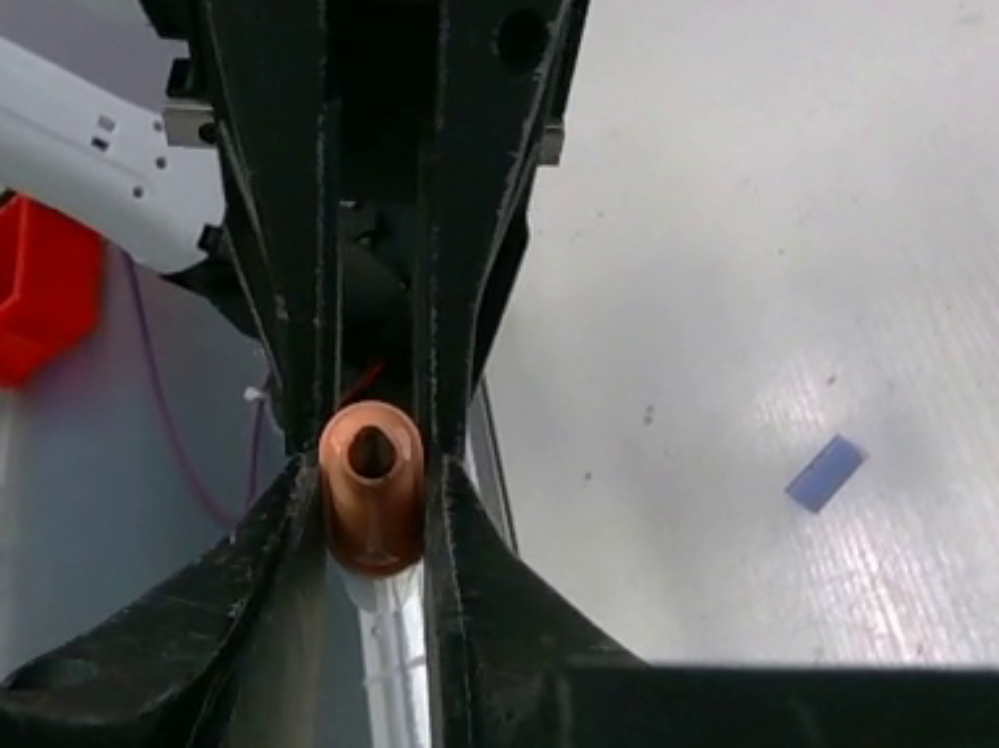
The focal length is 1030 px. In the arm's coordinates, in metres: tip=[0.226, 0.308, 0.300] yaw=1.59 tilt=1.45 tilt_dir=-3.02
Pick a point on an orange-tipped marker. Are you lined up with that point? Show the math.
Orange-tipped marker: at (372, 448)
Spot straight below the gripper: (994, 740)
Error right in the picture ≈ 0.008 m (as if seen from straight overhead; perspective puts the point's pixel left of the landing spot)
Error up in the picture ≈ -0.001 m
Picture right, in the arm's axes = (cos(yaw), sin(yaw)) = (cos(1.59), sin(1.59)) = (-0.019, 1.000)
Picture up, in the arm's axes = (-sin(yaw), cos(yaw)) = (-1.000, -0.019)
Move = error right × picture right + error up × picture up = 0.008 × (-0.019, 1.000) + (-0.001) × (-1.000, -0.019) = (0.001, 0.008) m
Goal = tip + move = (0.226, 0.308) + (0.001, 0.008) = (0.227, 0.316) m
Length of the move = √(0.001² + 0.008²) = 0.008 m
Lined up (within 0.02 m)? 0.008 < 0.02, so yes
